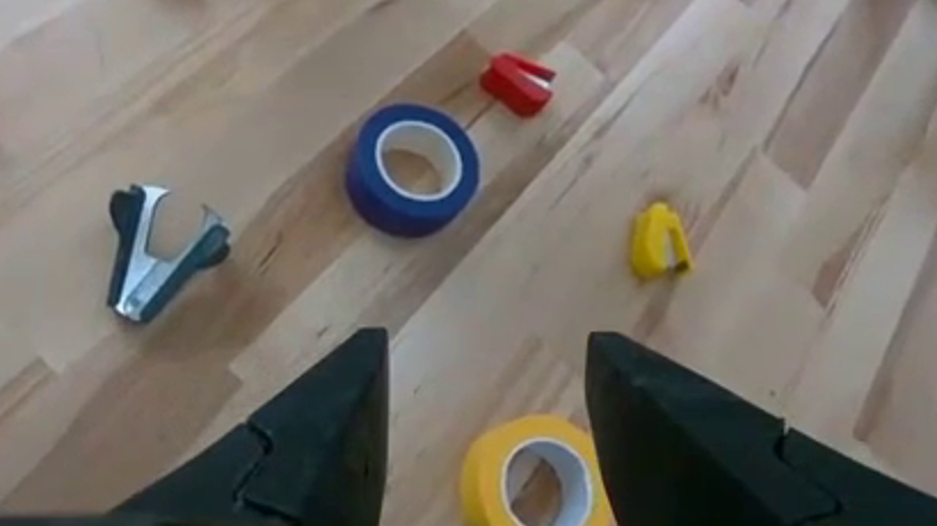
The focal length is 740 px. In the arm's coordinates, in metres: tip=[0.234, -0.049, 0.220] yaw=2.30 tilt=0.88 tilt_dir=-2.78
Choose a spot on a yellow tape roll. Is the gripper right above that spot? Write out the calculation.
Yellow tape roll: at (542, 435)
Where the gripper would land: (227, 515)
Error right in the image: about 0.128 m
Error up in the image: about 0.034 m
Image right, in the arm's axes = (cos(yaw), sin(yaw)) = (cos(2.30), sin(2.30)) = (-0.666, 0.746)
Image up, in the arm's axes = (-sin(yaw), cos(yaw)) = (-0.746, -0.666)
Move = error right * image right + error up * image up = 0.128 * (-0.666, 0.746) + 0.034 * (-0.746, -0.666) = (-0.111, 0.073) m
Goal = tip + move = (0.234, -0.049) + (-0.111, 0.073) = (0.123, 0.024) m
Length of the move = sqrt((-0.111)^2 + 0.073^2) = 0.133 m
Lined up (within 0.02 m)? 0.133 >= 0.02, so no
